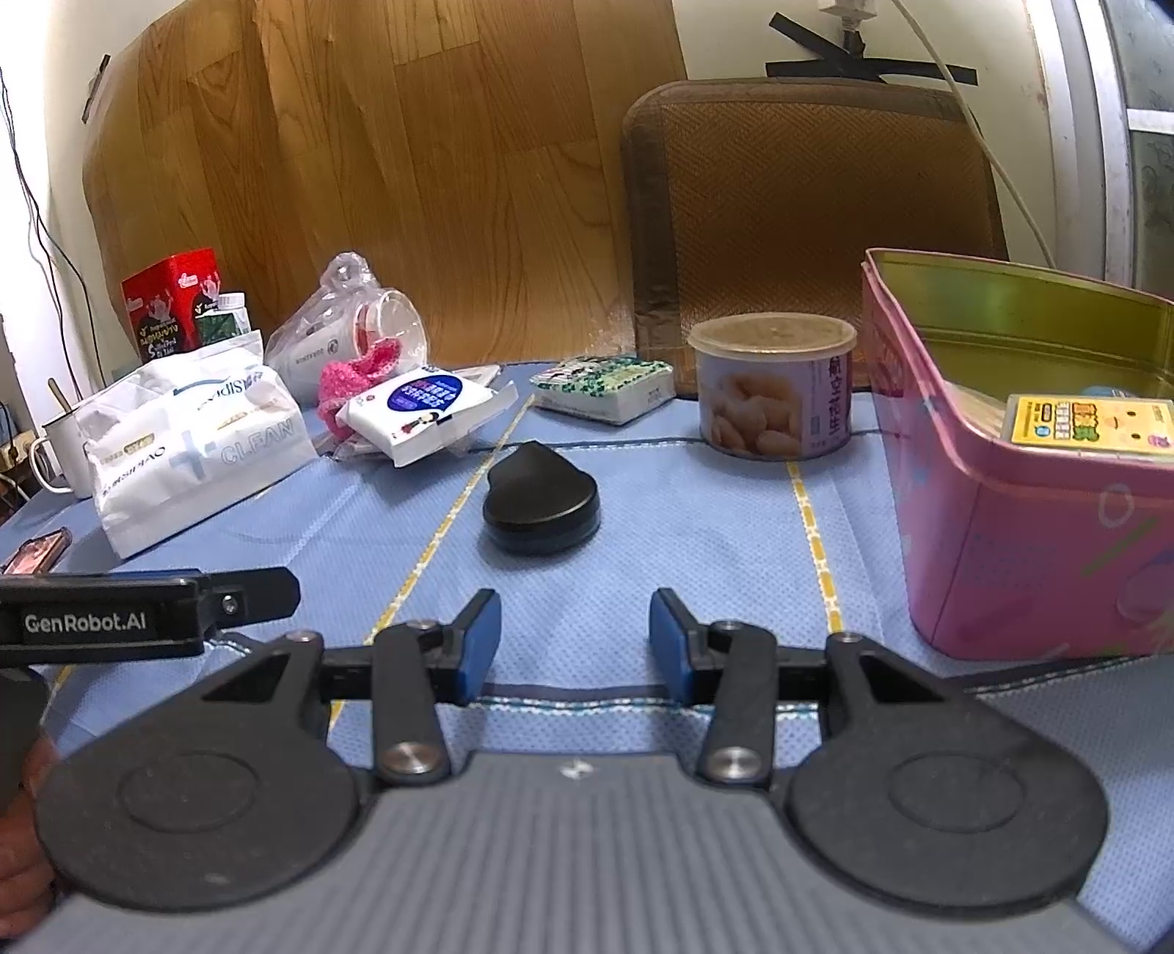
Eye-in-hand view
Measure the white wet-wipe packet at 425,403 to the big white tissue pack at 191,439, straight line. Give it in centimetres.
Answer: approx. 15.8 centimeters
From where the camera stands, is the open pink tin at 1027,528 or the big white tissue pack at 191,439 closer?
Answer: the open pink tin
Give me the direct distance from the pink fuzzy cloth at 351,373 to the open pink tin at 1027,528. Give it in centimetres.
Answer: approx. 37.1 centimeters
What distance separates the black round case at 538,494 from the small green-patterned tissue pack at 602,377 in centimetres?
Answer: approx. 12.1 centimeters
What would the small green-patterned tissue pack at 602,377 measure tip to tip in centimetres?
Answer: approx. 9.2 centimeters
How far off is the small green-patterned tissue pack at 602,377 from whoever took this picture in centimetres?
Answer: approx. 32.8 centimeters
